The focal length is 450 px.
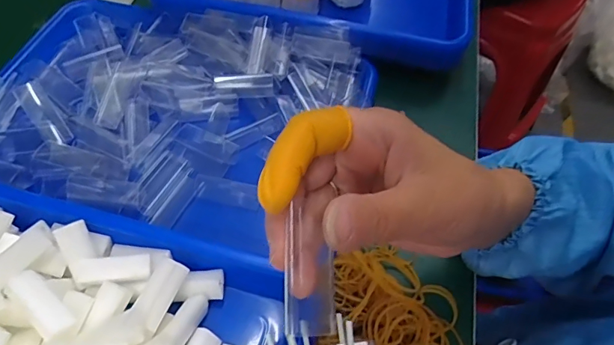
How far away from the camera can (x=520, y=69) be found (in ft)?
3.70

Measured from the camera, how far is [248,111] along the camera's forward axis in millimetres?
427

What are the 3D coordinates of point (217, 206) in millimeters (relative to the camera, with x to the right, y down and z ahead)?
(-74, 28, 369)

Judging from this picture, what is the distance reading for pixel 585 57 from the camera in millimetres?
1508

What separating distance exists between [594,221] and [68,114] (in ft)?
1.30

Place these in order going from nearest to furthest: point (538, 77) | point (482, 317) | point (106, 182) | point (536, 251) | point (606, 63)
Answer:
1. point (536, 251)
2. point (106, 182)
3. point (482, 317)
4. point (538, 77)
5. point (606, 63)

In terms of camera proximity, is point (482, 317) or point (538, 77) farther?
point (538, 77)

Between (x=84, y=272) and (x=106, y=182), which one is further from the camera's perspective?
(x=106, y=182)

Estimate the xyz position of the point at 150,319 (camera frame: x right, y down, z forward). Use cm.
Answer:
(-9.9, 9.3, 28.1)

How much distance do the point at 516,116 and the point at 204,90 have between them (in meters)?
1.02

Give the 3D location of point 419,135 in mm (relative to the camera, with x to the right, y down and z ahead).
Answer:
(53, -17, 215)

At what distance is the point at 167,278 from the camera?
0.29 m

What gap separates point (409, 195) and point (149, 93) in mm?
298

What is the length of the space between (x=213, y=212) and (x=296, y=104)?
13.0 cm

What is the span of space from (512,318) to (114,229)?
0.35 metres

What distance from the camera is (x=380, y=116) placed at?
209 mm

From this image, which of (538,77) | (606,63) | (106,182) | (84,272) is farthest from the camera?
(606,63)

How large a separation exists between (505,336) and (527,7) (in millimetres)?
966

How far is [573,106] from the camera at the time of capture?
4.929 feet

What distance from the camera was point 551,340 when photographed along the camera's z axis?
0.34m

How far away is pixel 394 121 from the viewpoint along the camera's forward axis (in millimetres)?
211

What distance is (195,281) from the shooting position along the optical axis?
1.023ft
